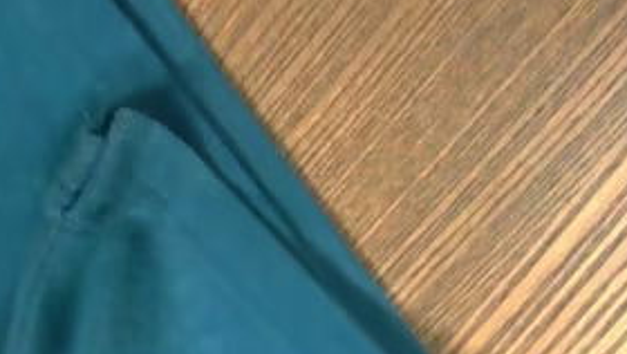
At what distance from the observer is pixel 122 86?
21.8 cm

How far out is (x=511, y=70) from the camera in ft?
0.707

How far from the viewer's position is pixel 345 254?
222 millimetres

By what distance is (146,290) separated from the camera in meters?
0.223

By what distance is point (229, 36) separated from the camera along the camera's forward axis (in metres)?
0.216

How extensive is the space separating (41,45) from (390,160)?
4.42 inches

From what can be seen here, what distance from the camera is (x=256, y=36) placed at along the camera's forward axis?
216mm

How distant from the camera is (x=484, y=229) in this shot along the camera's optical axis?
22.1cm

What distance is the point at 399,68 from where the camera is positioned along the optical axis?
0.709ft

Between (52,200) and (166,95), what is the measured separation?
5.0 cm

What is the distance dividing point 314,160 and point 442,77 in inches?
1.70

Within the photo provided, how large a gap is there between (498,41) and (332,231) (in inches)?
2.81

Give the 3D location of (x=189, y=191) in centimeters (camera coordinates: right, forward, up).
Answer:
(-3.9, 22.1, -0.4)

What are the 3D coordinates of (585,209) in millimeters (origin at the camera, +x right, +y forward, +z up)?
(75, 220, -9)

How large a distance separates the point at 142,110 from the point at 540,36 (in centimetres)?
11.6

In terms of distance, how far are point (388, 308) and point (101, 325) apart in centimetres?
9.0

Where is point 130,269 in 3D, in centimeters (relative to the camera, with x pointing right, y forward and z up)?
(-5.8, 22.3, -2.9)

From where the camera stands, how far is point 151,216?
221mm
